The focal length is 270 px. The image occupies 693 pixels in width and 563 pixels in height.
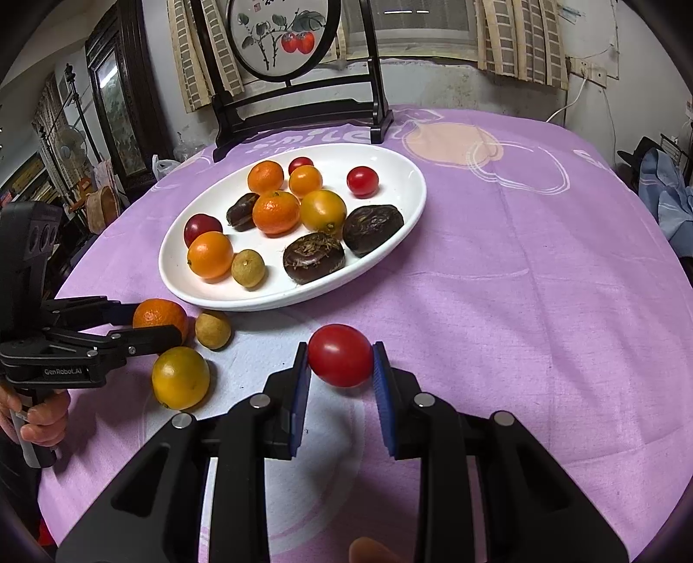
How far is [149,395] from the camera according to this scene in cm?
14.6

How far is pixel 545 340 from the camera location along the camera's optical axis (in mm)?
127

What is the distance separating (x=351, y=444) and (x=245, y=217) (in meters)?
0.210

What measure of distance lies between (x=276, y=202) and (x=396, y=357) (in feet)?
0.519

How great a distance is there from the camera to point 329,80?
37.2 cm

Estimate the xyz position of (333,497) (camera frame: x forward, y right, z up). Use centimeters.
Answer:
(9.9, -0.5, -10.4)

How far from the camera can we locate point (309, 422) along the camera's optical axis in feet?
0.420

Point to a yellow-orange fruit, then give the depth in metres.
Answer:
(179, 376), 0.125 metres

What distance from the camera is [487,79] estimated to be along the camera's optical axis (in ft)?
2.166

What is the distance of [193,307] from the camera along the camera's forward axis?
0.200 meters

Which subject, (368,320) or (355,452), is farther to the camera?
(368,320)

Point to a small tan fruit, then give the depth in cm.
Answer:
[212, 328], 15.8 cm

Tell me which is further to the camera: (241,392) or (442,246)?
(442,246)

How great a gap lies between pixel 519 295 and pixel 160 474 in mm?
207

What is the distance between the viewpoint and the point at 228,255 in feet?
0.640

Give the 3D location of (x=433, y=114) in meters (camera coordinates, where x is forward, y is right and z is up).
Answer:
(0.417, 0.174, 0.325)

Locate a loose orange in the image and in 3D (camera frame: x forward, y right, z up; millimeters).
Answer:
(158,315), at (151, -127, -23)

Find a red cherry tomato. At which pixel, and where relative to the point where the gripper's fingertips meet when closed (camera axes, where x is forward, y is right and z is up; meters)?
(340, 354), offset (-0.022, -0.002, 0.007)

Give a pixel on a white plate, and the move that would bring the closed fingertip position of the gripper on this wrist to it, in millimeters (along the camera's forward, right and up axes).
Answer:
(407, 195), offset (91, 55, 114)

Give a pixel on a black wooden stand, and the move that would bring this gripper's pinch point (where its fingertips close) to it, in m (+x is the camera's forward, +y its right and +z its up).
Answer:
(299, 108), offset (0.305, -0.086, 0.376)

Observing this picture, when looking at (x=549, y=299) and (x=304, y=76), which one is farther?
(x=304, y=76)

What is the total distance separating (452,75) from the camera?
0.702 meters

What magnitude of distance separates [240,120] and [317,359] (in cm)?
61.6
